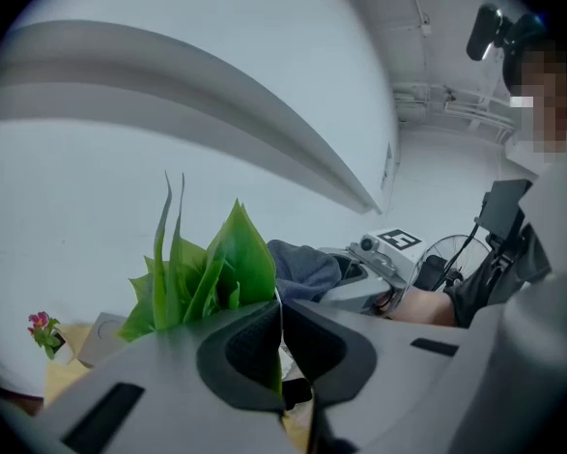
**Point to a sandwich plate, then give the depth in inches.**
No sandwich plate in view, so I can't say.

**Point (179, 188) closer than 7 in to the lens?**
No.

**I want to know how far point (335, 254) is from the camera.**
7.8 in.

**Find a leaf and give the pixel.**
(251, 265)

